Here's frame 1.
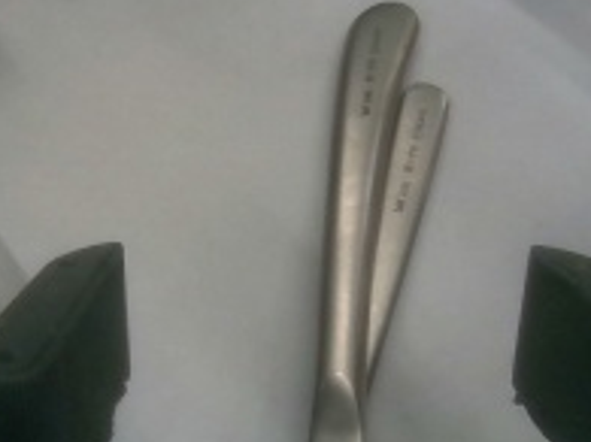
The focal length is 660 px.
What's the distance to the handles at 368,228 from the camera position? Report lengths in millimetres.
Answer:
158 mm
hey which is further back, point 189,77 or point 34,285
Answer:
point 189,77
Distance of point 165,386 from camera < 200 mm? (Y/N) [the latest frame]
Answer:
Y
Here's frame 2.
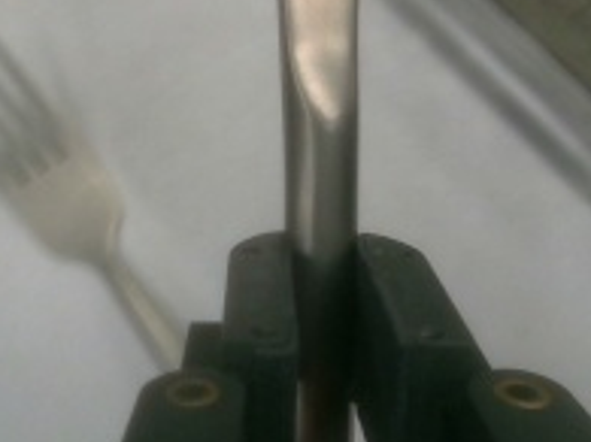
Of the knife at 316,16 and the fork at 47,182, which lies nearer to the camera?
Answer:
the knife
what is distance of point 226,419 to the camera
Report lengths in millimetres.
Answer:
63 mm
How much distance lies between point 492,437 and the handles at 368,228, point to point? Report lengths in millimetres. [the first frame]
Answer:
54 mm
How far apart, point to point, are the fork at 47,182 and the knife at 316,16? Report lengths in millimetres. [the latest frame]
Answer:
114 mm
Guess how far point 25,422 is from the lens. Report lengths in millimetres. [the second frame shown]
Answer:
159 mm
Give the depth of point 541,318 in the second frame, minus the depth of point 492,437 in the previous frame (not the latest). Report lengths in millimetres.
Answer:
34 mm
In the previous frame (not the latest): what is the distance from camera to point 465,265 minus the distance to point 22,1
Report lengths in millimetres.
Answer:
-35 mm
